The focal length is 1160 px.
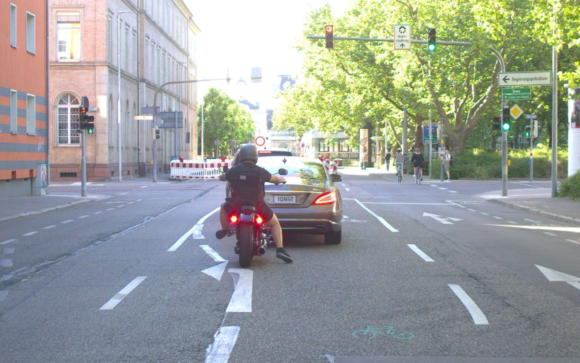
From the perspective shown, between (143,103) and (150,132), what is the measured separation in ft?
10.2

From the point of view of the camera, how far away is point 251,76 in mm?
62281

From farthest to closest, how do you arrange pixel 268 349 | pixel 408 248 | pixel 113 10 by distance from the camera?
pixel 113 10 → pixel 408 248 → pixel 268 349

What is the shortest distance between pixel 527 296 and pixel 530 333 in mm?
2648

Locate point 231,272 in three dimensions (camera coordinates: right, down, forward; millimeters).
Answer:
(-735, 1136, 14643)

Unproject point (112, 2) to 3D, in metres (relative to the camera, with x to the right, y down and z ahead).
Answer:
(-8.98, -8.98, 58.65)

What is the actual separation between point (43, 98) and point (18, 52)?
3.99m

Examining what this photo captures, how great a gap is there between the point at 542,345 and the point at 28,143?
3010 centimetres

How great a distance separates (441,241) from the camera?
20.0 m

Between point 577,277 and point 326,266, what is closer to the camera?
point 577,277

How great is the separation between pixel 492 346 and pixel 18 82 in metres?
29.2

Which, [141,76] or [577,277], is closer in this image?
[577,277]

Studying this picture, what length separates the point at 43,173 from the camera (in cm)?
3987

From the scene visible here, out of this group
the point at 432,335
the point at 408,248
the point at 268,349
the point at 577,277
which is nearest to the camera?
the point at 268,349

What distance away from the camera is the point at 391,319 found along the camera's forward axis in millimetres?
10717

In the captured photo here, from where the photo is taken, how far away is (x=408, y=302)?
39.1ft

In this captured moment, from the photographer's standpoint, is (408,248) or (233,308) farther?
(408,248)

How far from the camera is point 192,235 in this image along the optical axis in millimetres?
21099

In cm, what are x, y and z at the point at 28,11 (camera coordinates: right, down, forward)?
(-848, -546, 3750)

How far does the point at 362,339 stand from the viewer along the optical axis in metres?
9.62

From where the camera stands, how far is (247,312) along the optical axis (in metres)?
11.1

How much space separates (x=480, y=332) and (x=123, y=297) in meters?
4.09

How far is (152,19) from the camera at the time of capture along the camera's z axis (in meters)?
71.1
